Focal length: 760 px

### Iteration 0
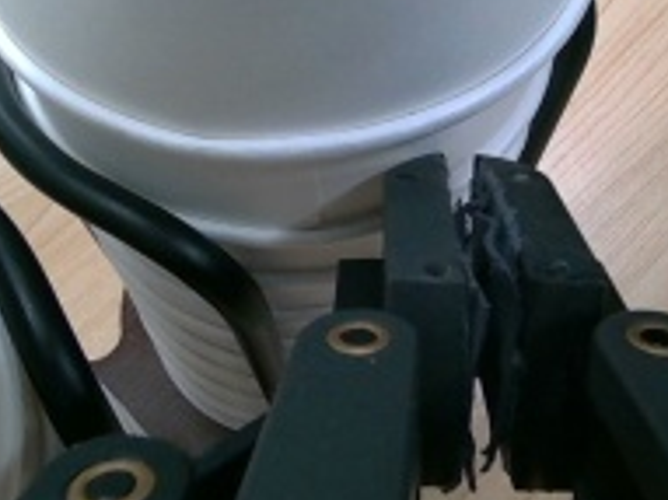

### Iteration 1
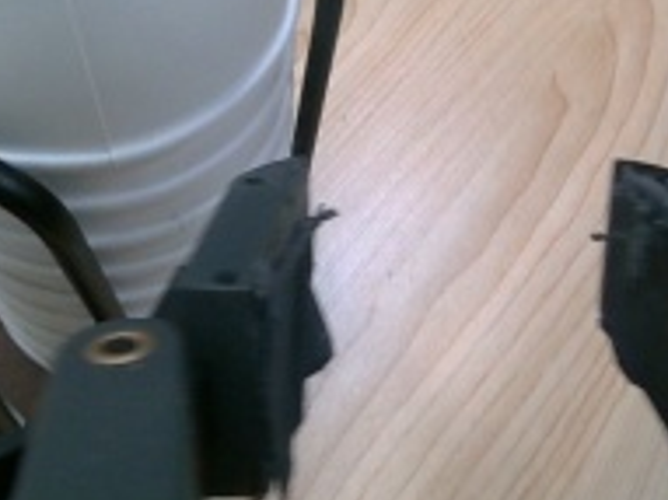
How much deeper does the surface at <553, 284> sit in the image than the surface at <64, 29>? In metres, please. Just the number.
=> 0.156
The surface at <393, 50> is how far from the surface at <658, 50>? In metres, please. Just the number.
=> 0.124
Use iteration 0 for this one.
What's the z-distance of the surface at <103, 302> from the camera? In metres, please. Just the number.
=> 0.237
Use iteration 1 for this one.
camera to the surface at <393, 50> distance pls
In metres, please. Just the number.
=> 0.318
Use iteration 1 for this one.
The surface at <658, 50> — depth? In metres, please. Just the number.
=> 0.332
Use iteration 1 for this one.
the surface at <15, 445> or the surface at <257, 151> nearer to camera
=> surface at <15, 445>
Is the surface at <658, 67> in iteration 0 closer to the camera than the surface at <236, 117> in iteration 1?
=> nope
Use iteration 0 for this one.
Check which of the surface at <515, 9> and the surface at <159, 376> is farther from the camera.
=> surface at <159, 376>
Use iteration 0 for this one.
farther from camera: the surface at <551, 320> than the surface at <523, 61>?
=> nope
